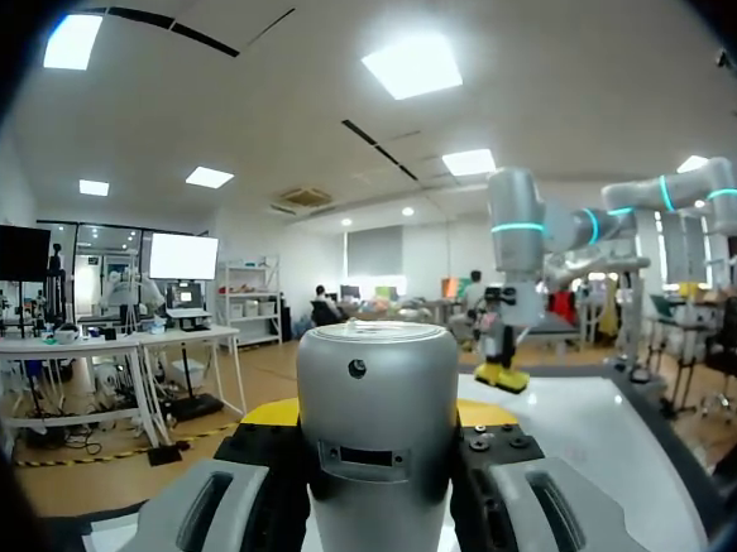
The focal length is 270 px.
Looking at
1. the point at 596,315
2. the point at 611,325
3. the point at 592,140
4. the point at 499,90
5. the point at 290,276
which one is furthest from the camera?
the point at 290,276

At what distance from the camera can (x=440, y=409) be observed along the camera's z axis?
0.069m

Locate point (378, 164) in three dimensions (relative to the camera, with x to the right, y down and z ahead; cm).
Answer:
(11.9, -147.0, 332.3)

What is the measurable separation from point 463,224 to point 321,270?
10.622ft

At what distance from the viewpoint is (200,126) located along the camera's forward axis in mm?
2001

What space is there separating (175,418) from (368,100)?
3117mm

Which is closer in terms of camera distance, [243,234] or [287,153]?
[287,153]

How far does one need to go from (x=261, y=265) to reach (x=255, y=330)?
1.233m

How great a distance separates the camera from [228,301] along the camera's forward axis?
3.951m

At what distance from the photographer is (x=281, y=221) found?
5416 millimetres

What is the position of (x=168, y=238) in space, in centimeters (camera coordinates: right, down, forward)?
(-158.5, -31.4, 167.6)

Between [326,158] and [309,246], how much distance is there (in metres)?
2.996

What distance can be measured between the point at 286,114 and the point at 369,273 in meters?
3.998

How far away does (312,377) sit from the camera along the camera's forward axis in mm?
72

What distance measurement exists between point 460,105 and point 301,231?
4455 millimetres

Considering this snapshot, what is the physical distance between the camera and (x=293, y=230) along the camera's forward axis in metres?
5.628

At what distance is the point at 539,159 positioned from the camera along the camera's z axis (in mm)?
2716

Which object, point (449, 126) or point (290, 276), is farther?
point (290, 276)

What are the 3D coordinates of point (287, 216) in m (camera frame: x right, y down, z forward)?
(-1.717, -1.261, 5.408)

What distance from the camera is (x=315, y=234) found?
599.8cm

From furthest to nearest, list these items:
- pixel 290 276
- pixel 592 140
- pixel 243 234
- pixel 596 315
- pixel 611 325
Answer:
pixel 290 276
pixel 243 234
pixel 596 315
pixel 611 325
pixel 592 140

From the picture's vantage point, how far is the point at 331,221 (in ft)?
17.912

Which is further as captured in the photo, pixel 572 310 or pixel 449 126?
pixel 572 310
